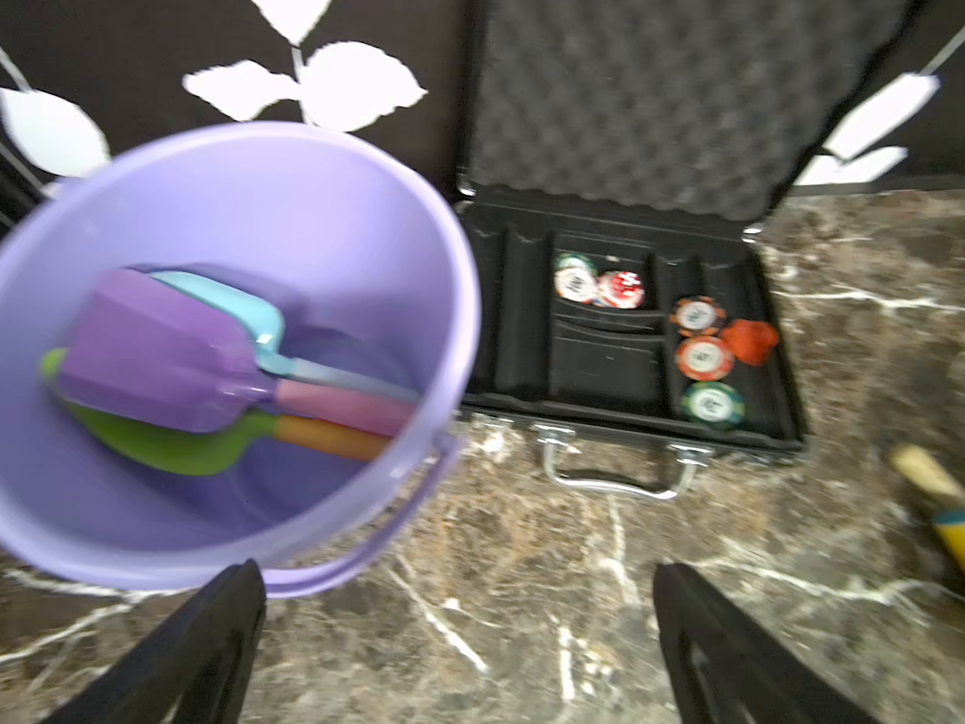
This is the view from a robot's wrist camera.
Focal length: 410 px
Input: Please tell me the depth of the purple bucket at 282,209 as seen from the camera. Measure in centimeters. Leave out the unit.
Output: 25.2
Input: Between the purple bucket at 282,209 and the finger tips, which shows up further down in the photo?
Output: the finger tips
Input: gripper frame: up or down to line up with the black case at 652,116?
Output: up
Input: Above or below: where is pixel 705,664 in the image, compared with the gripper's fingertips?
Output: below
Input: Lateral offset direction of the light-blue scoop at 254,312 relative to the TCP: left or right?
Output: left
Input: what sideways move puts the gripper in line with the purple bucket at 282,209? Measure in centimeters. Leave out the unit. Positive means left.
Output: +10.7
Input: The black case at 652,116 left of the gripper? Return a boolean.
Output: false
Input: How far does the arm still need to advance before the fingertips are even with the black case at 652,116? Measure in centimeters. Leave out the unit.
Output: 32.6
